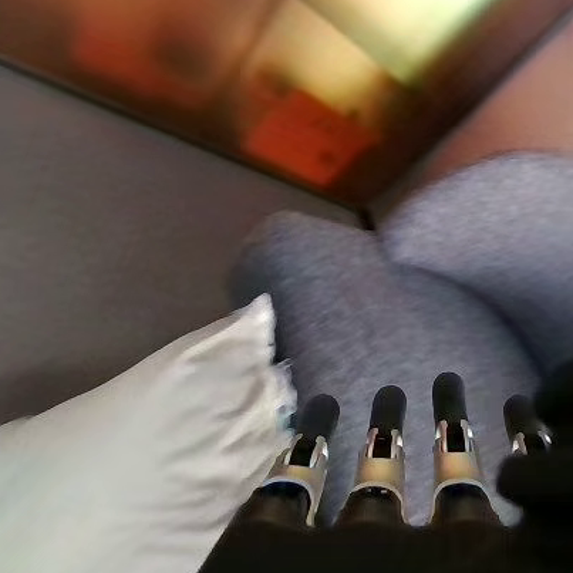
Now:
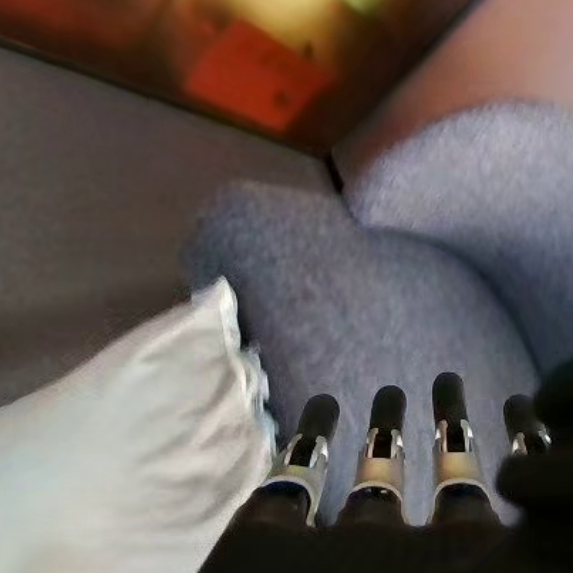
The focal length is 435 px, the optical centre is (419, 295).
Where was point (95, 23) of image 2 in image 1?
[174, 89]
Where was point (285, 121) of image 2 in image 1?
[329, 177]
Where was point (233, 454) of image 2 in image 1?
[254, 461]
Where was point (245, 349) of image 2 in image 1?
[278, 363]
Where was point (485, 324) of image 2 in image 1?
[510, 366]
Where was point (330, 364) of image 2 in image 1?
[354, 381]
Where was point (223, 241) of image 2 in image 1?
[267, 262]
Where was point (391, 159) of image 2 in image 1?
[422, 200]
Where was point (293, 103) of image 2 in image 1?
[338, 161]
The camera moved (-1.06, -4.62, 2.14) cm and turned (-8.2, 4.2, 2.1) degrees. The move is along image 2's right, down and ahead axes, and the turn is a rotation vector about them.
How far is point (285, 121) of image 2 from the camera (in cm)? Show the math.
Match in image 1: (329, 177)
Lens distortion: small
Corrected for the turn = (329, 177) rotated by (8.2, -4.2, -2.1) degrees = (284, 108)
Disparity in y = 108 − 121 = -13 px
Pixels from centre = 108 − 295 = -187 px
Depth = (focal length × move down − pixels from centre × move ahead) / disparity = (435 × (-4.62) − (-187) × 2.14) / (-13) = (-2009.7 − (-400.18)) / (-13) = -1609.52 / (-13) = 123.8 cm
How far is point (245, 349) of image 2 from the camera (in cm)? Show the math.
Match in image 1: (278, 363)
Lens distortion: small
Corrected for the turn = (278, 363) rotated by (8.2, -4.2, -2.1) degrees = (245, 307)
Disparity in y = 307 − 349 = -42 px
Pixels from centre = 307 − 295 = 12 px
Depth = (focal length × move down − pixels from centre × move ahead) / disparity = (435 × (-4.62) − 12 × 2.14) / (-42) = (-2009.7 − 25.68) / (-42) = -2035.38 / (-42) = 48.5 cm
